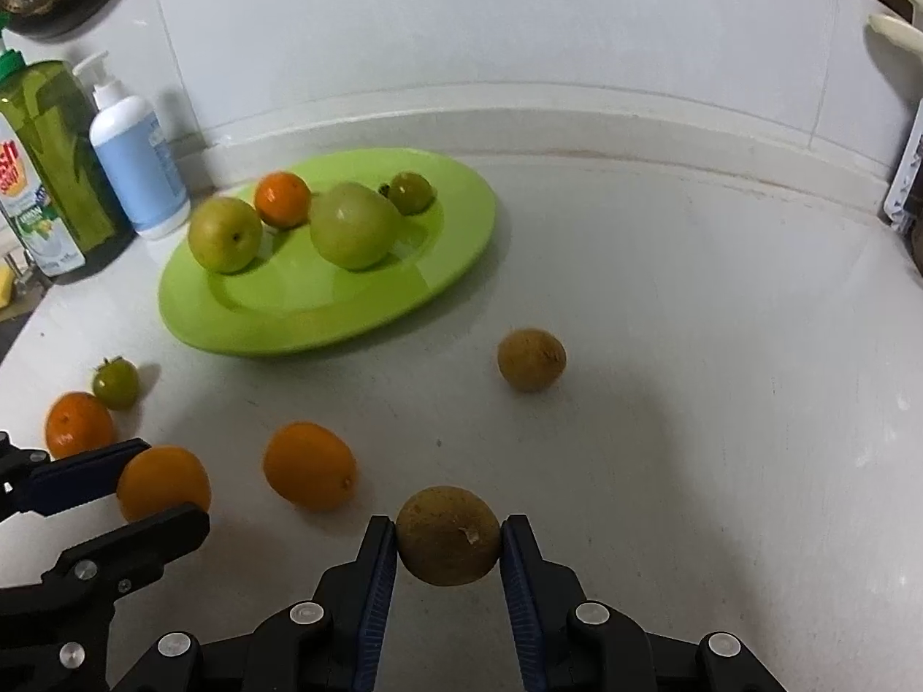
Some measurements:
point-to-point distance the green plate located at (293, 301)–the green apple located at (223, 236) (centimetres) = 6.4
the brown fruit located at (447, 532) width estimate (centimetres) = 2.7
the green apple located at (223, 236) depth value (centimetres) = 23.1
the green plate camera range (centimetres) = 23.6
